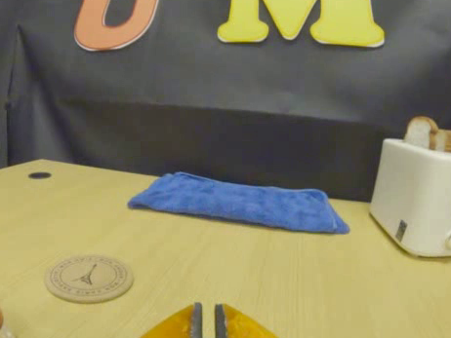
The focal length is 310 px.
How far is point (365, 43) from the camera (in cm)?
51.7
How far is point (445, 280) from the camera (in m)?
0.292
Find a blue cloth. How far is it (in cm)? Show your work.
Location: (295, 209)
Edges: (145, 189), (336, 214)
Size in pixels = √((336 − 145)² + (214 − 189)²) = 193 px
Real size ≈ 35.0 cm
Distance = focal length × real size ÷ size in pixels = 310 × 35.0 ÷ 193 = 56.2 cm
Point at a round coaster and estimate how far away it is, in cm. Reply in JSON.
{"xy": [91, 278], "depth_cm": 28.4}
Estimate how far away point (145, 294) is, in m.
0.274
